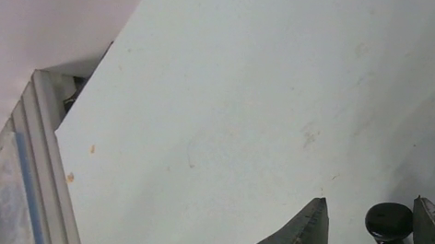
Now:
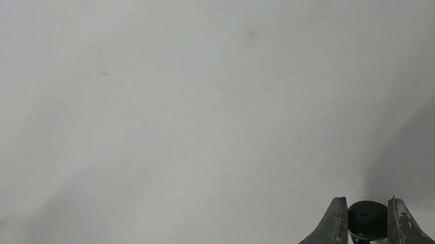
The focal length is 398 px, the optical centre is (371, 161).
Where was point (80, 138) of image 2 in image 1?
[164, 220]
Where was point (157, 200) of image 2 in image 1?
out of view
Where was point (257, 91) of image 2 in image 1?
[304, 191]
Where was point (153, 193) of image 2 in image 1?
out of view
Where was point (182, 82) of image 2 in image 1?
[243, 178]
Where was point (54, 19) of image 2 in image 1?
[154, 119]
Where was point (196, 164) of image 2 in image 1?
out of view
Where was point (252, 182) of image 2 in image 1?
out of view
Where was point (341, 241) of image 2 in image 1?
on the gripper
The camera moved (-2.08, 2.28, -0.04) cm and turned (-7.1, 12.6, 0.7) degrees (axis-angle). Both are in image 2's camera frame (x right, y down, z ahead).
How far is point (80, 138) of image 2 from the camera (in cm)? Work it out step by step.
Same point in image 1: (164, 220)
Lens distortion: too large to triangulate
Depth by eye ≈ 21.7 cm
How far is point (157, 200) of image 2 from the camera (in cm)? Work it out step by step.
Same point in image 1: out of view, so can't triangulate
Depth by eye ≈ 20.0 cm
